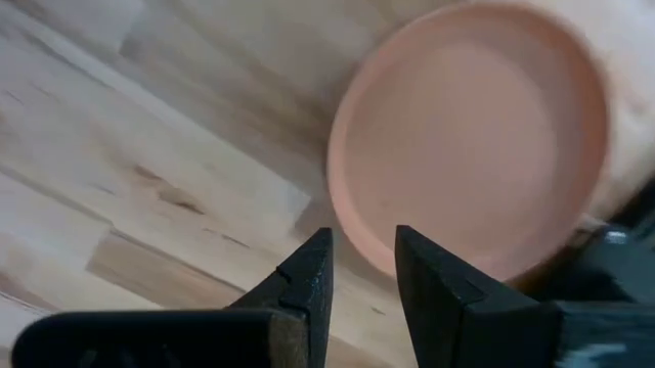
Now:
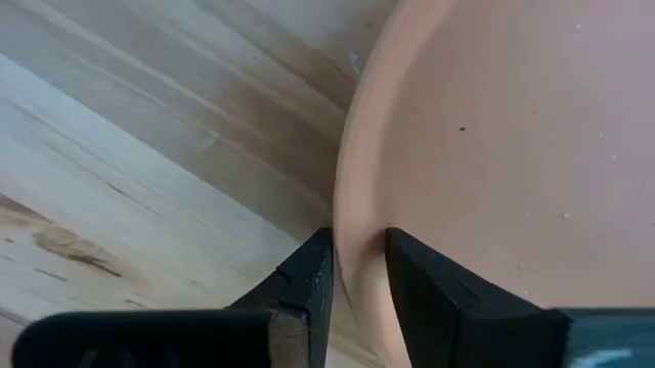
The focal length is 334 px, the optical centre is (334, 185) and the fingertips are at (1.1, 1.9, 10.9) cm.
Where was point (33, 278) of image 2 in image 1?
[152, 218]
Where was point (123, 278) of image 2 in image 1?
[205, 215]
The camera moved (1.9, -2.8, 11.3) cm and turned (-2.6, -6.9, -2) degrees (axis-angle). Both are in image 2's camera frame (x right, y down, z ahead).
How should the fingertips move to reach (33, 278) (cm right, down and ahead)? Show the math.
Match in image 1: (152, 218)
Lens distortion: small
With the camera's turn undone = (152, 218) rotated by (2.6, 6.9, 2) degrees = (201, 196)
Parallax in x = 201 - 33 = 168 px
Pixels from centre = 201 - 334 = -133 px
Depth = (focal length * move right - pixels from centre * move ahead) / parallax = (334 * 1.9 - (-133) * 11.3) / 168 = (634.6 - (-1502.9)) / 168 = 2137.5 / 168 = 12.7 cm
Right of the camera ~ -11.6 cm
Down from the camera ~ 3.6 cm
Offset = (right, down, depth) - fingertips = (-11.6, 3.6, 12.7) - (1.1, 1.9, 10.9) = (-12.7, 1.7, 1.8) cm
Between the fingers? no
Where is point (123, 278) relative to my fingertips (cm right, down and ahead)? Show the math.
Match in image 1: (205, 215)
Lens distortion: small
With the camera's turn undone = (205, 215) rotated by (2.6, 6.9, 2) degrees = (249, 195)
Parallax in x = 249 - 123 = 126 px
Pixels from centre = 249 - 334 = -85 px
Depth = (focal length * move right - pixels from centre * move ahead) / parallax = (334 * 1.9 - (-85) * 11.3) / 126 = (634.6 - (-960.5)) / 126 = 1595.1 / 126 = 12.7 cm
Right of the camera = (x - centre x) * depth / focal length = (123 - 334) * 12.7 / 334 = -8.0 cm
Down from the camera = (y - centre y) * depth / focal length = (278 - 185) * 12.7 / 334 = 3.5 cm
Offset = (right, down, depth) - fingertips = (-8.0, 3.5, 12.7) - (1.1, 1.9, 10.9) = (-9.1, 1.6, 1.8) cm
Between the fingers? no
